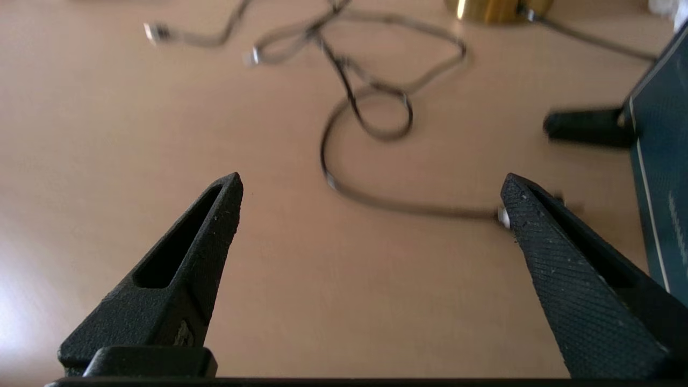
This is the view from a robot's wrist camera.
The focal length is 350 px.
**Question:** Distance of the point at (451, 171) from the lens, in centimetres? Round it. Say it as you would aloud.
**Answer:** twenty-eight centimetres

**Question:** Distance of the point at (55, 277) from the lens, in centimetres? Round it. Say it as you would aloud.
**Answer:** twenty-six centimetres

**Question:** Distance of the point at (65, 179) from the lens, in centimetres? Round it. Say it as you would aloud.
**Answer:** thirty-one centimetres

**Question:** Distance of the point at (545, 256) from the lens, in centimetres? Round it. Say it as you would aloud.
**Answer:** nine centimetres

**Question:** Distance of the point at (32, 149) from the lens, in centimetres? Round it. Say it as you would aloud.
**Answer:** thirty-four centimetres

